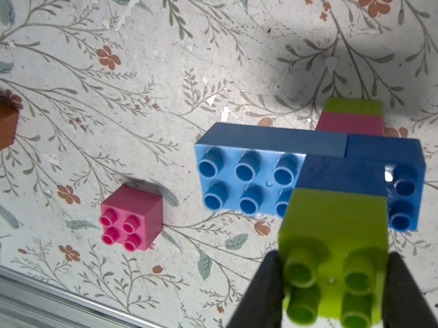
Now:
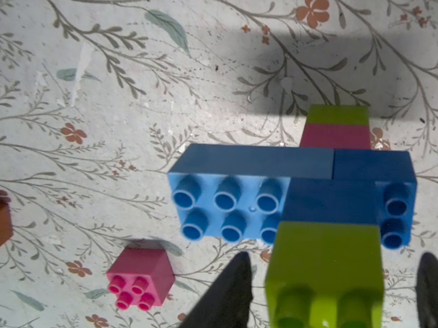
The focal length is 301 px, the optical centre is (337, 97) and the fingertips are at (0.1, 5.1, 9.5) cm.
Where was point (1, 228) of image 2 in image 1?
[4, 133]
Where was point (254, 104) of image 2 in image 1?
[294, 74]
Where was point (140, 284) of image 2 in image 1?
[132, 223]
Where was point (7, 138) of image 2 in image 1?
[40, 45]
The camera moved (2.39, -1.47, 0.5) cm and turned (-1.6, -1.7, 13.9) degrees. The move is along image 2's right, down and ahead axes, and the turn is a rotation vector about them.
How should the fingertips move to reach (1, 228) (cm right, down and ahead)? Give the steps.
Match in image 1: (4, 133)
Lens distortion: small
With the camera's turn undone = (4, 133) rotated by (1.6, 1.7, -13.9) degrees = (42, 198)
Shift in x = 42 - 1 = 41 px
Pixels from centre = 42 - 337 = -295 px
Depth = (focal length · move right - pixels from centre · move ahead) / shift = (301 · 2.39 - (-295) · 0.5) / 41 = (719.39 - (-147.5)) / 41 = 866.89 / 41 = 21.1 cm
Right of the camera ≈ -23.7 cm
Down from the camera ≈ 8.6 cm
Offset = (right, down, depth) - fingertips = (-23.7, 8.6, 21.1) - (0.1, 5.1, 9.5) = (-23.8, 3.5, 11.6) cm
Is that point where the fingertips would close? no
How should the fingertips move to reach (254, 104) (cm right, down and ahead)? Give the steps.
Match in image 1: (294, 74)
Lens distortion: small
With the camera's turn undone = (294, 74) rotated by (1.6, 1.7, -13.9) degrees = (298, 76)
Shift in x = 298 - 254 = 44 px
Pixels from centre = 298 - 337 = -39 px
Depth = (focal length · move right - pixels from centre · move ahead) / shift = (301 · 2.39 - (-39) · 0.5) / 44 = (719.39 - (-19.5)) / 44 = 738.89 / 44 = 16.8 cm
Right of the camera = (x - centre x) · depth / focal length = (254 - 337) · 16.8 / 301 = -4.6 cm
Down from the camera = (y - centre y) · depth / focal length = (104 - 97) · 16.8 / 301 = 0.4 cm
Offset = (right, down, depth) - fingertips = (-4.6, 0.4, 16.8) - (0.1, 5.1, 9.5) = (-4.7, -4.7, 7.3) cm
Is that point where the fingertips would close? no
